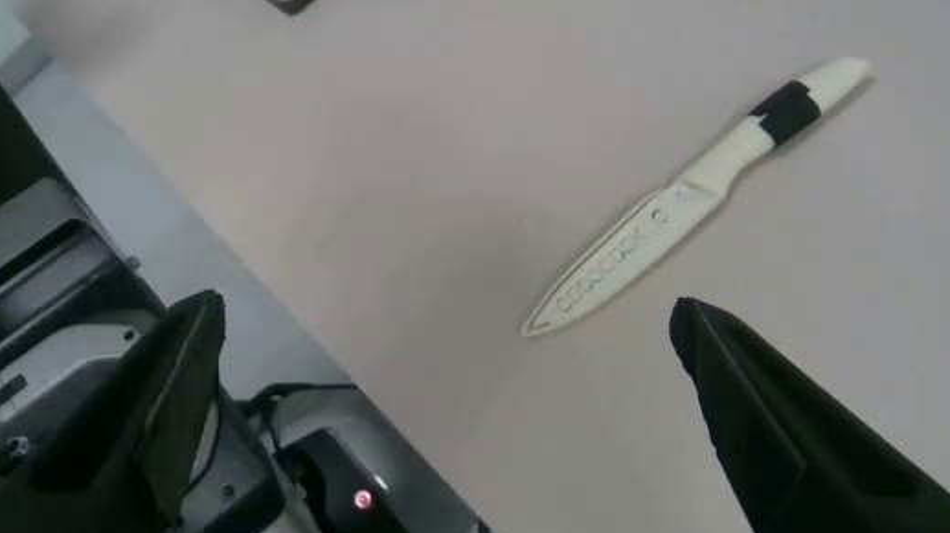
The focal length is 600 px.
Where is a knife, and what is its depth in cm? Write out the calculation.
Position in the image: (686, 197)
Edges: (526, 337), (847, 59)
Apparent size = sqrt((847 - 526)^2 + (337 - 59)^2) = 425 px
Real size: about 21.6 cm
Depth = focal length * real size / apparent size = 600 * 21.6 / 425 = 30.5 cm
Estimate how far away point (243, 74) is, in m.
0.421
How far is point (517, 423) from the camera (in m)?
0.296
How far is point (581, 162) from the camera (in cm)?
32.9
